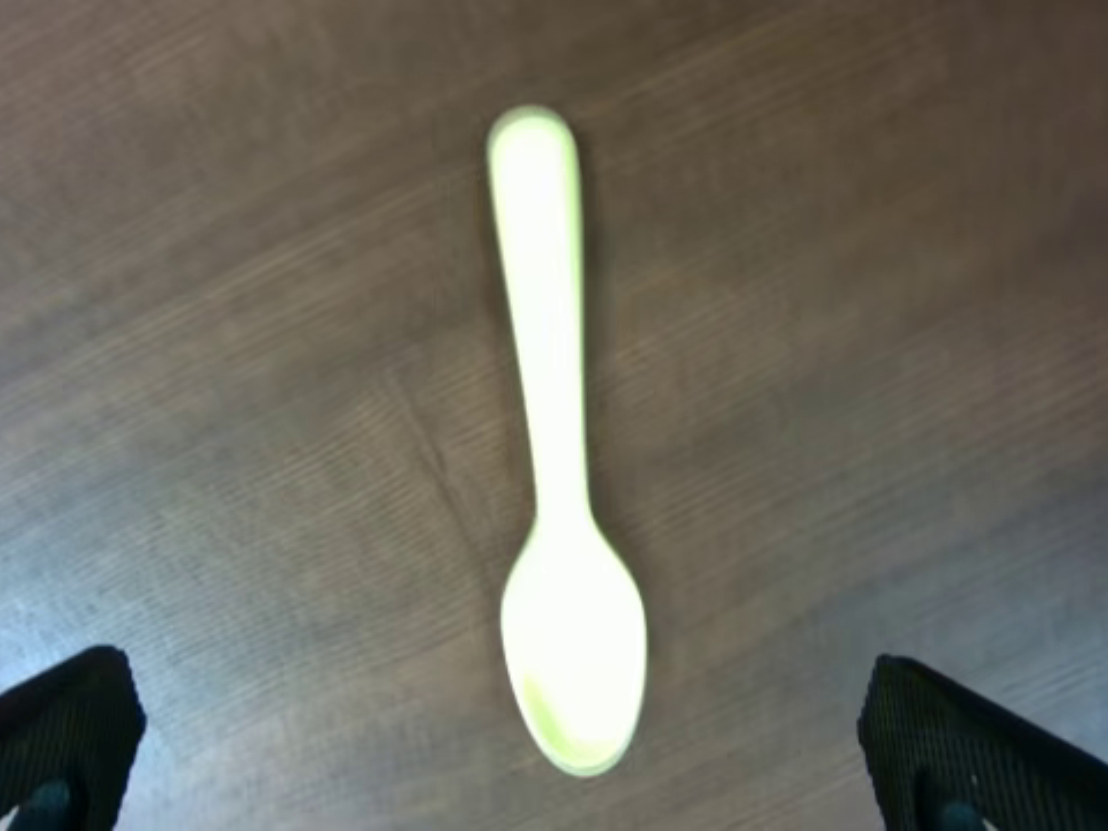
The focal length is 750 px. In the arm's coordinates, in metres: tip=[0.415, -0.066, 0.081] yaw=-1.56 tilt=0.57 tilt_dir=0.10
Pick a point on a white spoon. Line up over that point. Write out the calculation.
White spoon: pixel (569, 603)
Where the gripper would land: (518, 609)
Error right in the image ≈ 0.012 m
Error up in the image ≈ 0.002 m
Image right, in the arm's axes = (cos(yaw), sin(yaw)) = (cos(-1.56), sin(-1.56)) = (0.011, -1.000)
Image up, in the arm's axes = (-sin(yaw), cos(yaw)) = (1.000, 0.011)
Move = error right × image right + error up × image up = 0.012 × (0.011, -1.000) + 0.002 × (1.000, 0.011) = (0.002, -0.012) m
Goal = tip + move = (0.415, -0.066) + (0.002, -0.012) = (0.417, -0.078) m
Distance to move = √(0.002² + (-0.012)²) = 0.012 m
Already lined up (within 0.02 m)? 0.012 < 0.02, so yes
